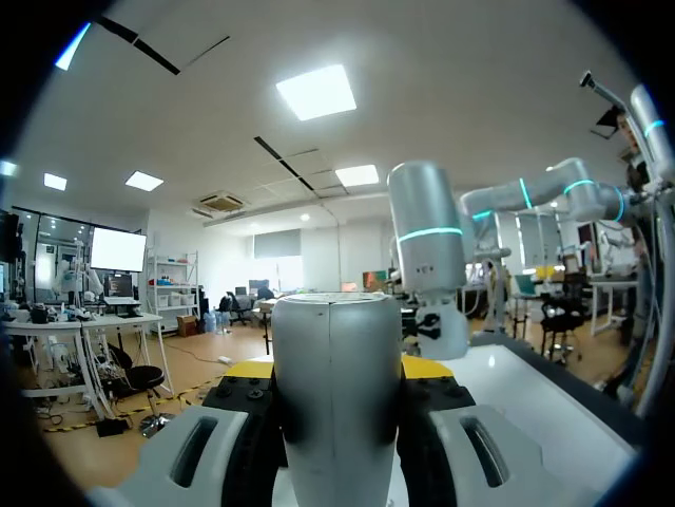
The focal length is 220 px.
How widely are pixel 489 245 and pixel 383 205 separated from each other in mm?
2903

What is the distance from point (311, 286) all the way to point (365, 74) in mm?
4357

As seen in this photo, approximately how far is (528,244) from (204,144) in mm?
6092

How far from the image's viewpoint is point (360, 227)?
16.453 feet

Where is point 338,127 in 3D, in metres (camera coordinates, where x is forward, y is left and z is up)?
(2.131, 0.055, 1.465)

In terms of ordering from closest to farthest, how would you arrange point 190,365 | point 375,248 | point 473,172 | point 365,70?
point 365,70, point 190,365, point 473,172, point 375,248

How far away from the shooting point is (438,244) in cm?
26.6

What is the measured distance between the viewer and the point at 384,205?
4.49 metres

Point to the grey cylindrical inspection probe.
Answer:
[338, 391]

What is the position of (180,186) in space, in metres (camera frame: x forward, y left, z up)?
(2.768, 2.624, 1.213)

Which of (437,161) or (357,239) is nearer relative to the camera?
(437,161)

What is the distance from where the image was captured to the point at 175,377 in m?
1.66

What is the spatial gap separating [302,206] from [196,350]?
10.590 ft

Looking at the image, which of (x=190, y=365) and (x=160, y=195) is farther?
(x=160, y=195)

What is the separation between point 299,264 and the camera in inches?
202.78

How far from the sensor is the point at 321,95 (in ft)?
5.11

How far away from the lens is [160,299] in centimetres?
311.7

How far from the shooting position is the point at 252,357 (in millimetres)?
2662
